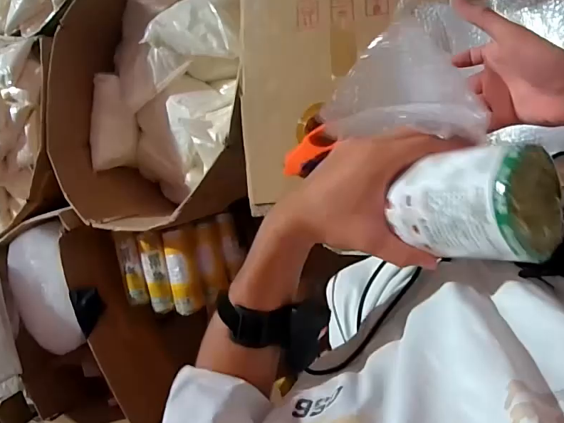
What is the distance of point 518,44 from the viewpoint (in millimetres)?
298

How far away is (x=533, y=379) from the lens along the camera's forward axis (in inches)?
9.26

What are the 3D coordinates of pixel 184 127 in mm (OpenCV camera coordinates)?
(-290, -244, 1240)

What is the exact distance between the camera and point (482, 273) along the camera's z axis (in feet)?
1.309

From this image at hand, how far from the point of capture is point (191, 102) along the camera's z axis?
1261mm

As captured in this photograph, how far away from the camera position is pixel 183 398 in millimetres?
353

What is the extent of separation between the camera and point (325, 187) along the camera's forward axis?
1.156 feet

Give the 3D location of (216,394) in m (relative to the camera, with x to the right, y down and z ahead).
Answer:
(-0.063, 0.149, 0.350)

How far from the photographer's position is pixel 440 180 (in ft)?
0.972

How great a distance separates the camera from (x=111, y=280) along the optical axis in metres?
1.240

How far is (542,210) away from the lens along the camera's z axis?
0.268 metres

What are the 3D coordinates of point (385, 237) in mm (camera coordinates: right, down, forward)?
(83, 21, 345)
